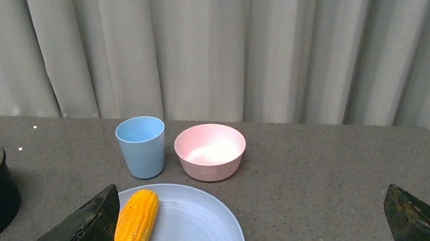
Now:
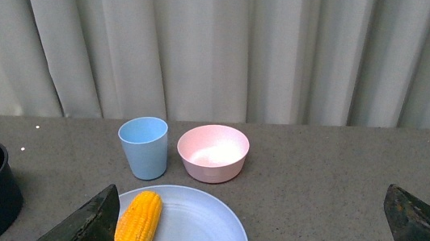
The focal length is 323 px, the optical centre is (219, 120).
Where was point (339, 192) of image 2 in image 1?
[334, 189]
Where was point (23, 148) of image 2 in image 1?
[20, 148]
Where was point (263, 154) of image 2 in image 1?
[259, 152]
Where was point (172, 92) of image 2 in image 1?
[169, 91]
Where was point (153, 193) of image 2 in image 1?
[151, 192]
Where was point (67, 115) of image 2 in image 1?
[65, 115]
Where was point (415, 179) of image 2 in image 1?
[410, 176]
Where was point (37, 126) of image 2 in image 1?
[35, 127]
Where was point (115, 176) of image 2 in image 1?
[112, 176]
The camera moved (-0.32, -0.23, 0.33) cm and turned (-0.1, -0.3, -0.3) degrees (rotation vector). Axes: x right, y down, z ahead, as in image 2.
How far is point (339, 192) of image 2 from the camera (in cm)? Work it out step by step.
Match in image 1: (334, 189)
Lens distortion: small
With the camera's turn undone = (334, 189) rotated by (0.1, 0.3, 0.3) degrees = (336, 189)
Parallax in x = 336 - 339 = -3 px, too small to triangulate
Depth: about 50.1 cm
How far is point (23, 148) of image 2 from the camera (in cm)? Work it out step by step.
Match in image 1: (20, 148)
Lens distortion: small
With the camera's turn undone = (20, 148) rotated by (0.1, 0.3, 0.3) degrees = (22, 146)
Parallax in y = 146 - 148 = -2 px, too small to triangulate
Depth: about 61.3 cm
